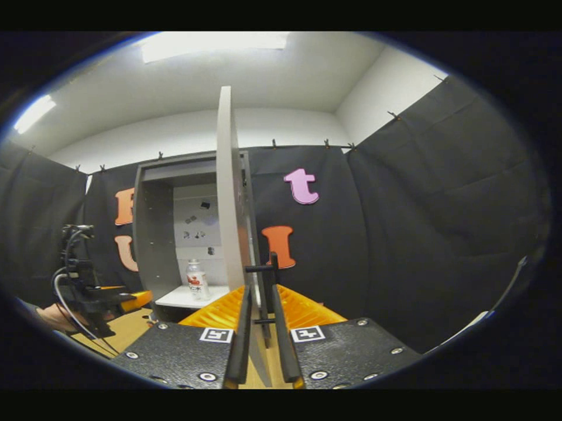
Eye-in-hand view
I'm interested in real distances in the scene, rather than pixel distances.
The estimated distance from pixel [150, 185] to pixel [291, 99] is 1.76 metres.
Comparing pixel [291, 99] with pixel [150, 185], the object at greater depth is pixel [291, 99].
The camera sees pixel [106, 202] at a depth of 0.91 metres.
Seen from the camera, pixel [404, 247] lies at a depth of 0.86 metres.
Pixel [99, 241] lies at roughly 0.80 metres from the camera.
The picture puts pixel [116, 234] at a depth of 0.88 metres.
The depth of pixel [211, 258] is 0.87 metres.
